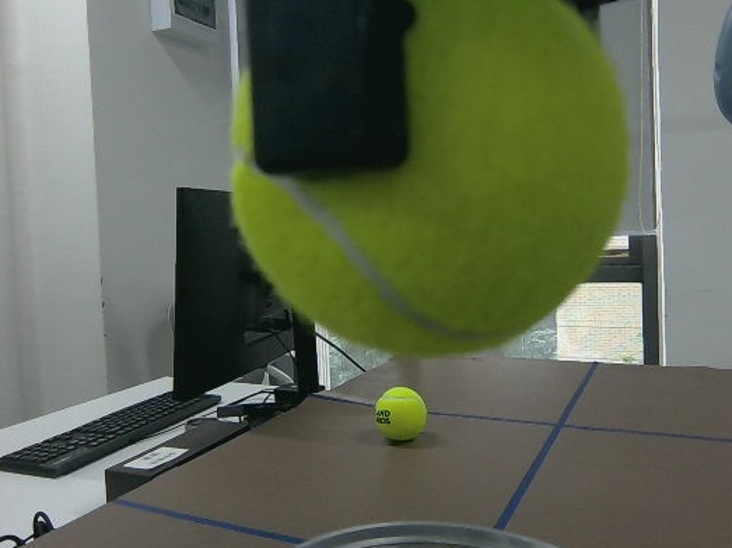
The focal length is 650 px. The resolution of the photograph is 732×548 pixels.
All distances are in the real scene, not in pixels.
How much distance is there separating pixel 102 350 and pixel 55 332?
210 mm

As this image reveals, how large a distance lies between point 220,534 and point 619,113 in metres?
0.553

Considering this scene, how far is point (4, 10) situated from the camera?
2305 mm

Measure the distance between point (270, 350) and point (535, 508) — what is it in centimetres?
68.5

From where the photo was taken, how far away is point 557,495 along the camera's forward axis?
66.7cm

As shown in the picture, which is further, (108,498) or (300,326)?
(300,326)

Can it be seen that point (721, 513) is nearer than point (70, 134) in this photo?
Yes

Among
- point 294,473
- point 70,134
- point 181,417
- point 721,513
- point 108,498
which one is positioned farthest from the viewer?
point 70,134

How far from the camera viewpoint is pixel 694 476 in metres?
0.697

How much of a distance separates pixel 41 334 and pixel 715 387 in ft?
7.125

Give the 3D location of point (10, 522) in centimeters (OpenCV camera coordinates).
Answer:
(-47.4, 33.1, 89.6)

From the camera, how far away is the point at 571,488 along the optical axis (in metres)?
0.681

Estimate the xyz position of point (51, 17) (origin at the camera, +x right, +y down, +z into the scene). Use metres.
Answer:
(-1.078, -0.881, 2.240)

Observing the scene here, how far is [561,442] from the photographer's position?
0.816m

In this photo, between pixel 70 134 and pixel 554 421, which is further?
pixel 70 134

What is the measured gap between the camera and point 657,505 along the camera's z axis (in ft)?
2.081

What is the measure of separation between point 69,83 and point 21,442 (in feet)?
4.729

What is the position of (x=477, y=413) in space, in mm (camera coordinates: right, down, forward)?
(165, 205, 957)

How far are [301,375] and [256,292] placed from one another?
17.1 centimetres

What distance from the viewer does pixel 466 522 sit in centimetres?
62.0

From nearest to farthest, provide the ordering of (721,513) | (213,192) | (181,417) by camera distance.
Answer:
(721,513) → (213,192) → (181,417)

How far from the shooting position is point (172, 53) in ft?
8.421

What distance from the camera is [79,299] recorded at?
2.289 metres
